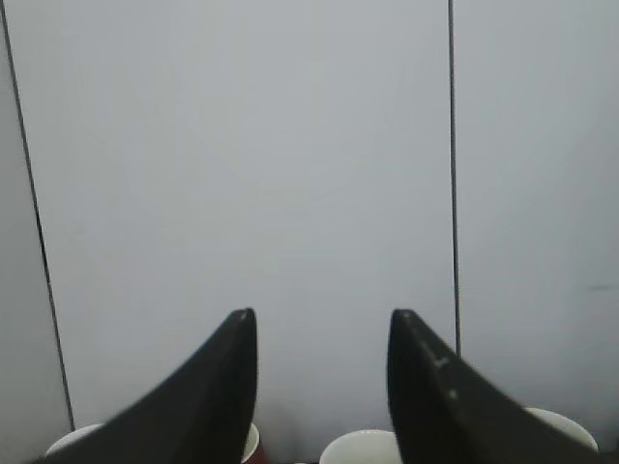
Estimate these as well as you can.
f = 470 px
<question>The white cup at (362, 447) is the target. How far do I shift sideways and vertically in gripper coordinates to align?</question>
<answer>Right by 39 millimeters and down by 243 millimeters.</answer>
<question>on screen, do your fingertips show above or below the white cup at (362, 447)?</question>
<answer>Above.</answer>
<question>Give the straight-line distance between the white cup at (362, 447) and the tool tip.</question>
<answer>Roughly 317 millimeters.</answer>
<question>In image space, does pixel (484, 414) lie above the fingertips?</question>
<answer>No.</answer>
